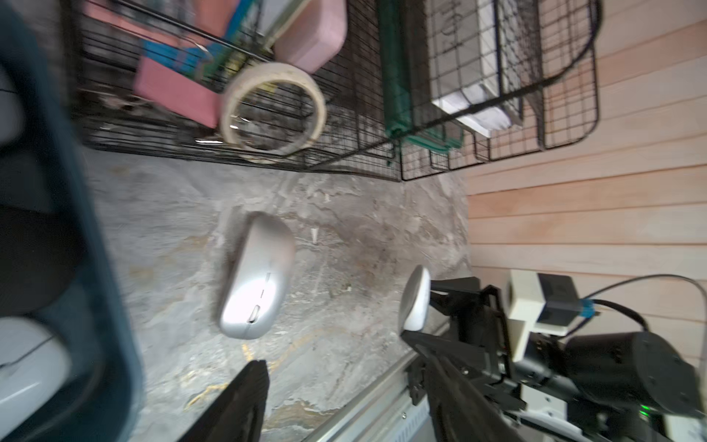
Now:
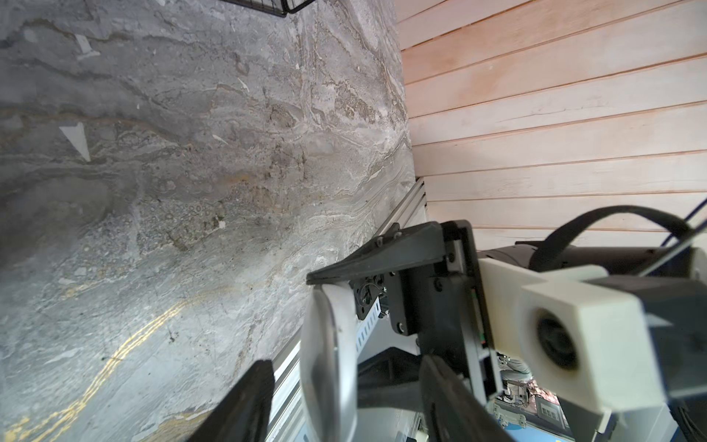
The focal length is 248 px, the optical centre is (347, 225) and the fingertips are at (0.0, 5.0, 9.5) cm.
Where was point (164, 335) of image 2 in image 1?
[312, 343]
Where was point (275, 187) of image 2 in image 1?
[377, 274]
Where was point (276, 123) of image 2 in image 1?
[385, 236]
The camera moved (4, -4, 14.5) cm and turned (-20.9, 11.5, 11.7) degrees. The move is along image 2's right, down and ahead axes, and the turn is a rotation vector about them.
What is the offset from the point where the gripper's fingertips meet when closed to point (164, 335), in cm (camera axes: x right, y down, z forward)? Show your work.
Same point in image 1: (312, 343)
Lens distortion: small
Without the rotation = (312, 343) rotated by (20.9, -11.5, -11.7) degrees = (280, 257)
Shift in x = 280 - 164 = 116 px
Pixels from centre = 280 - 347 = -67 px
Depth = (focal length * move right - pixels from centre * move ahead) / shift = (248 * 4 - (-67) * 14.5) / 116 = (992 - (-971.5)) / 116 = 1963.5 / 116 = 16.9 cm
Right of the camera ≈ -12.5 cm
Down from the camera ≈ 7.0 cm
From the fingertips = (right, down, depth) - fingertips = (-12.5, 7.0, 16.9) - (0.0, 5.0, 9.5) = (-12.5, 2.0, 7.4) cm
Between the fingers? no
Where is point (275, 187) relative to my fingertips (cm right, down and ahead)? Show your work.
Same point in image 1: (377, 274)
Lens distortion: small
Without the rotation = (377, 274) rotated by (20.9, -11.5, -11.7) degrees = (327, 181)
Shift in x = 327 - 275 = 52 px
Pixels from centre = 327 - 347 = -20 px
Depth = (focal length * move right - pixels from centre * move ahead) / shift = (248 * 4 - (-20) * 14.5) / 52 = (992 - (-290)) / 52 = 1282 / 52 = 24.7 cm
Right of the camera ≈ -7.1 cm
Down from the camera ≈ -3.6 cm
From the fingertips = (right, down, depth) - fingertips = (-7.1, -3.6, 24.7) - (0.0, 5.0, 9.5) = (-7.1, -8.6, 15.2) cm
Between the fingers? no
